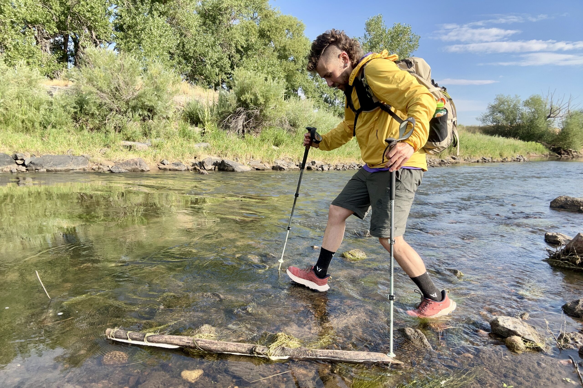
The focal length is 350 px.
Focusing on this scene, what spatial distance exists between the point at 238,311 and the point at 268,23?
43505 millimetres

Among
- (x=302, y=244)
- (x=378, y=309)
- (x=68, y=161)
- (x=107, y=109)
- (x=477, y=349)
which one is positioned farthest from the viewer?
(x=107, y=109)

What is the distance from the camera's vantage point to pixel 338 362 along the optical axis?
250cm

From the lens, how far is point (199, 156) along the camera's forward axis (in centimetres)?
1666

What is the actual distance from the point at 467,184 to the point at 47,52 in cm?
3178

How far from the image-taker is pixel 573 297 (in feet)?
12.4

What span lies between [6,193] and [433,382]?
9874 mm

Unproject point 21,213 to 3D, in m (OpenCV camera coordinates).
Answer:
(-4.98, 0.36, 6.49)

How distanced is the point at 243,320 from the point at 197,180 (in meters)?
9.66

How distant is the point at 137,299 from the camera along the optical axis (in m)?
3.33

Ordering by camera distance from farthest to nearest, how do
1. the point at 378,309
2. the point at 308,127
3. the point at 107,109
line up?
the point at 107,109, the point at 308,127, the point at 378,309

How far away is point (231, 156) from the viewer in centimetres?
1758

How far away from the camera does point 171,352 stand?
2553 mm

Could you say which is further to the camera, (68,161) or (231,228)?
(68,161)

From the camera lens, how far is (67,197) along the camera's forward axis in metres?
8.13

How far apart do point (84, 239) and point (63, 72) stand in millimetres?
25965

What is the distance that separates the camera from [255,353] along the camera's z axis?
2.51 metres

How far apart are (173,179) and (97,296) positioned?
9.29m

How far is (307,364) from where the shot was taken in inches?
98.0

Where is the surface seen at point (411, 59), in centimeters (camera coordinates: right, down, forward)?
(101, -113, 296)

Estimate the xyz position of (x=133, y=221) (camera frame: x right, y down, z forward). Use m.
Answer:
(-2.82, 0.49, 6.29)

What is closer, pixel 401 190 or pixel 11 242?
pixel 401 190

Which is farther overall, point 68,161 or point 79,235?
point 68,161
